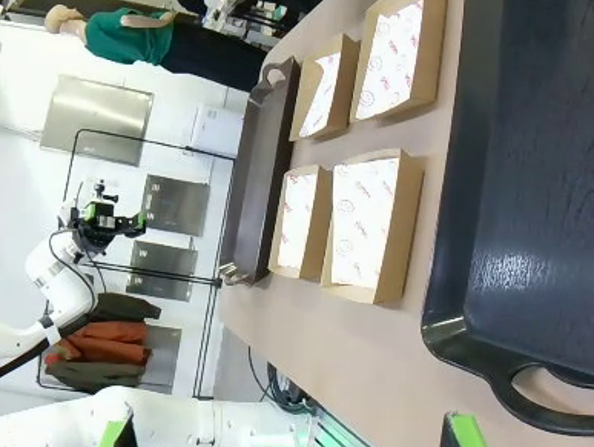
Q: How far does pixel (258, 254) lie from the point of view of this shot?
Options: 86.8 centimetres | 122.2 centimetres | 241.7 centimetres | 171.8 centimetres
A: 86.8 centimetres
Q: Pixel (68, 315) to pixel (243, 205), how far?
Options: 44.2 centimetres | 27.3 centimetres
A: 44.2 centimetres
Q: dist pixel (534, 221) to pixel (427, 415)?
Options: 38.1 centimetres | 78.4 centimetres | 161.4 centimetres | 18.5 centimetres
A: 18.5 centimetres
